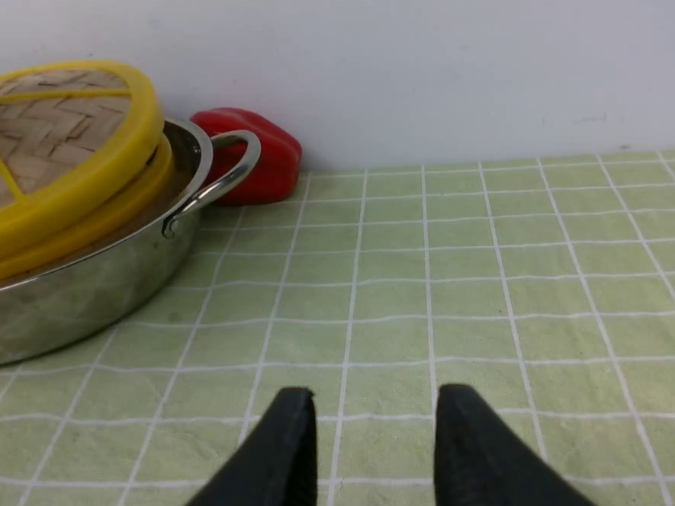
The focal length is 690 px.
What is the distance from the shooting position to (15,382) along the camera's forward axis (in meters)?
0.402

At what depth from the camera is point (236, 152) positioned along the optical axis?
482mm

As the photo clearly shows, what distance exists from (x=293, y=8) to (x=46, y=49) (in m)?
0.202

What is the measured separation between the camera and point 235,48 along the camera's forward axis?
21.53 inches

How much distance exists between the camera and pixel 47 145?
0.419 metres

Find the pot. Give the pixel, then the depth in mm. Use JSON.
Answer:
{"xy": [24, 312], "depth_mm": 375}

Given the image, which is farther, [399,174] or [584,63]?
[399,174]

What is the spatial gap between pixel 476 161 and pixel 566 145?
7.5 centimetres

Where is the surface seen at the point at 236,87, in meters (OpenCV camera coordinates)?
(-0.082, -0.135, 0.566)

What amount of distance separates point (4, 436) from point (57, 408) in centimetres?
2.8

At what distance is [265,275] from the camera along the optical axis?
1.548ft

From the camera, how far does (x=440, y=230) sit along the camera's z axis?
1.637 ft

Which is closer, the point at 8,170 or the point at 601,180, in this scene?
the point at 8,170

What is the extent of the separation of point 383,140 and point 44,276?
0.312 meters

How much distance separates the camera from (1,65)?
0.568 m

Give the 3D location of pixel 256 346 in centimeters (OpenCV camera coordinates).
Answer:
(-4.8, 5.5, 40.7)

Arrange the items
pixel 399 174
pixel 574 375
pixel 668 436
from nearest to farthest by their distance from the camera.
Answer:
pixel 668 436 < pixel 574 375 < pixel 399 174

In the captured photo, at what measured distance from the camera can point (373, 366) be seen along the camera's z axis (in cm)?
38.0
